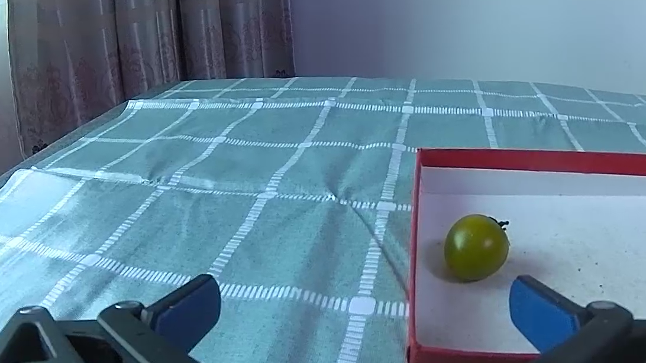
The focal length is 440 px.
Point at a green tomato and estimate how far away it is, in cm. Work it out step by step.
Pixel: (478, 244)
Opposite edges: (476, 214), (476, 280)
Size in the image = 280 - 214 = 66 px
Actual size ≈ 3.6 cm
Distance = focal length · actual size / size in the image = 440 · 3.6 / 66 = 24.0 cm
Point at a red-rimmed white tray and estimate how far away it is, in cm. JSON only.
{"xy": [600, 225], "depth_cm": 27.3}
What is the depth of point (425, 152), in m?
0.315
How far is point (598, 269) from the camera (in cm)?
23.2
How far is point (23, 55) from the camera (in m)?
0.584
